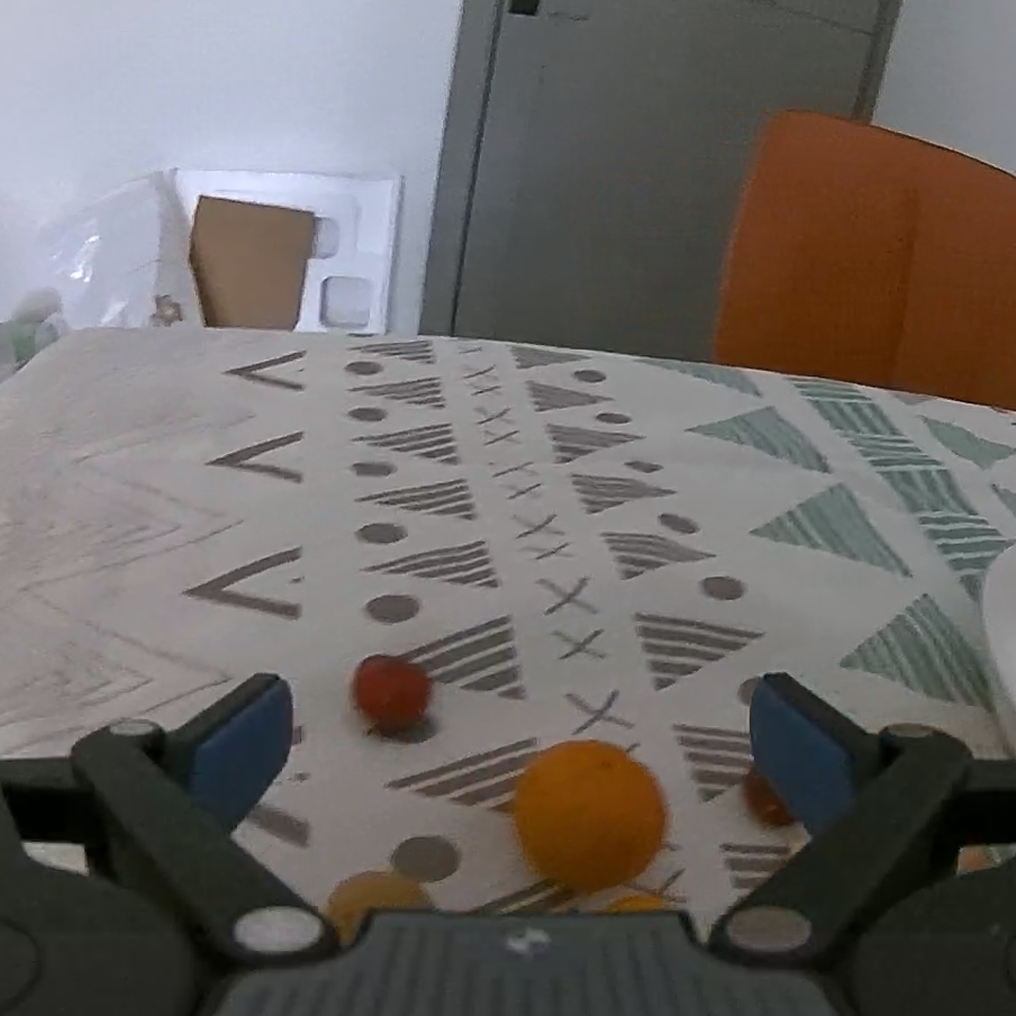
Operator: Scanning the image like a line of English text, which would you come to first, the red fruit at <393, 692> or the small orange citrus fruit at <587, 805>?
1: the small orange citrus fruit
2: the red fruit
Robot: 2: the red fruit
Operator: If I'm looking into the lens and want the small orange citrus fruit at <587, 805> moved next to the red fruit at <393, 692>, do I move it to my right or left?
1: left
2: right
Robot: 2: right
